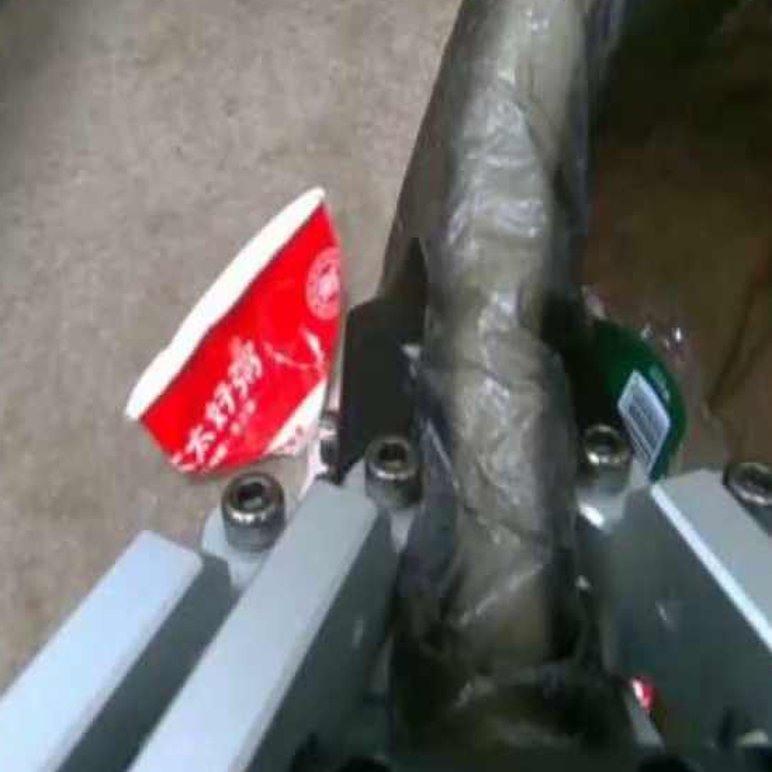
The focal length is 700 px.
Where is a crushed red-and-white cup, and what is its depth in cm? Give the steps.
Location: (248, 357)
Endpoints: (204, 295), (326, 388)
Apparent span = √((326 - 204)² + (388 - 295)²) = 153 px
True span ≈ 9.9 cm
Distance from the camera = focal length × true span / apparent span = 700 × 9.9 / 153 = 45.3 cm
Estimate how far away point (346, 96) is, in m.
0.636
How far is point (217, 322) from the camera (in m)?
0.428
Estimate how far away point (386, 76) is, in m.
0.652
